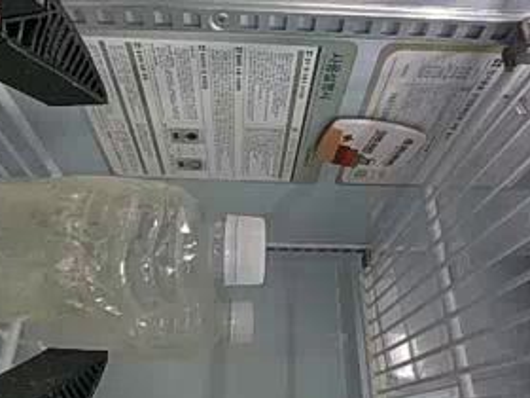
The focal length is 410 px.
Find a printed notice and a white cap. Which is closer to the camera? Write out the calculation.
Printed notice: pixel (203, 116), depth ≈ 26.5 cm
White cap: pixel (245, 228), depth ≈ 17.3 cm
Comparison: 17.3 < 26.5
Closer: white cap
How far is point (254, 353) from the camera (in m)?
0.433
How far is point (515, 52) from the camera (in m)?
0.200
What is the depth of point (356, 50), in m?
0.217
